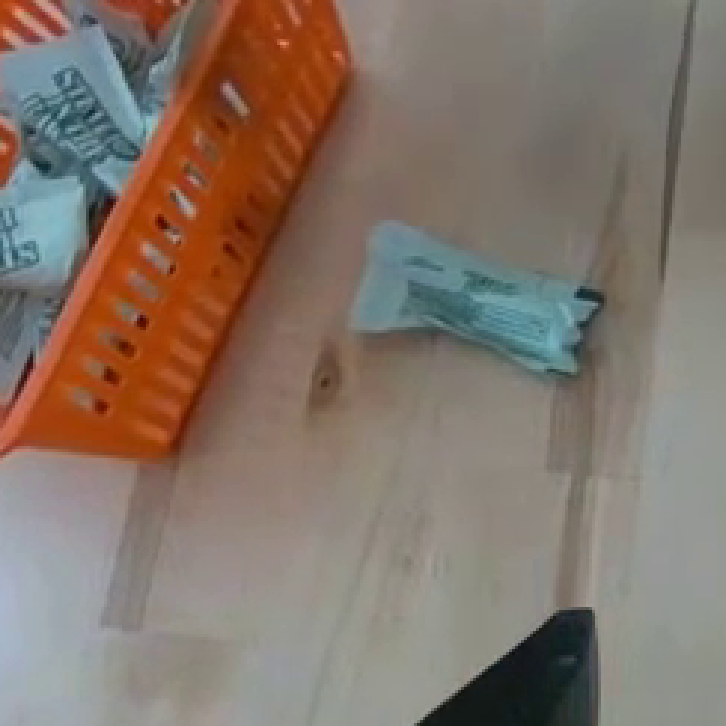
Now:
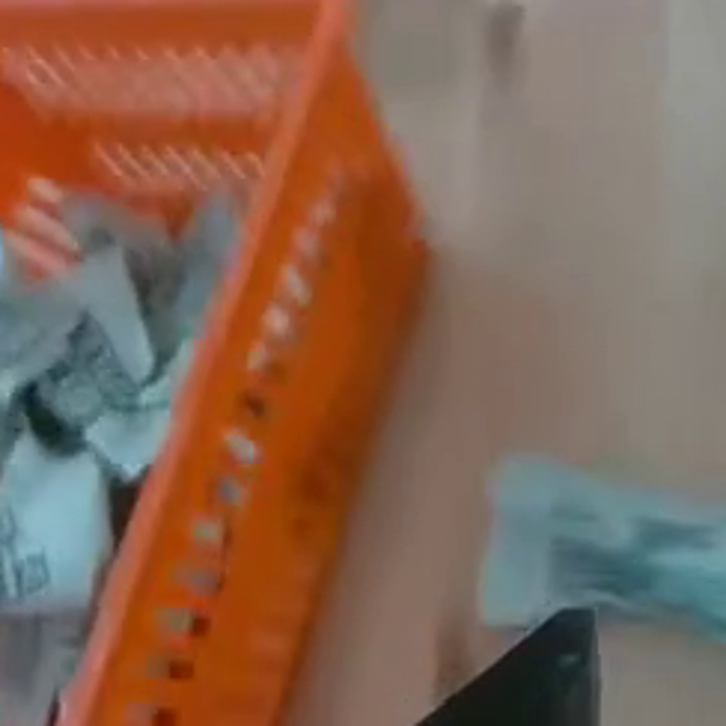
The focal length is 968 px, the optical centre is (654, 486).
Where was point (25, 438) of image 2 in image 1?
[26, 161]
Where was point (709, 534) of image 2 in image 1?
[514, 287]
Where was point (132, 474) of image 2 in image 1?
[106, 199]
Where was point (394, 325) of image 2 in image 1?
[314, 120]
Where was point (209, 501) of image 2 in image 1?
[169, 203]
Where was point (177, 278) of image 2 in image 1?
[151, 62]
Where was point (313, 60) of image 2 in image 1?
out of view
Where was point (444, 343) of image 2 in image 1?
[351, 141]
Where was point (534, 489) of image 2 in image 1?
[399, 245]
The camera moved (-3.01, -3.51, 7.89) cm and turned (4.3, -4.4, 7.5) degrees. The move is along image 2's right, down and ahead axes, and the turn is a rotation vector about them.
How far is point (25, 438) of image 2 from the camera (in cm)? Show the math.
In image 1: (26, 161)
Lens distortion: too large to triangulate
Estimated depth ≈ 18.5 cm
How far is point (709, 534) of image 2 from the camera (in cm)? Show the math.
In image 1: (514, 287)
Lens distortion: small
With the camera's turn undone = (514, 287) rotated by (-4.3, 4.4, -7.5) degrees = (571, 378)
Shift in y = 378 - 534 = -156 px
Pixels from centre = 378 - 486 = -108 px
Depth = (focal length · move down - pixels from centre · move ahead) / shift = (968 · (-3.51) - (-108) · 7.89) / (-156) = (-3397.68 - (-852.12)) / (-156) = -2545.56 / (-156) = 16.3 cm
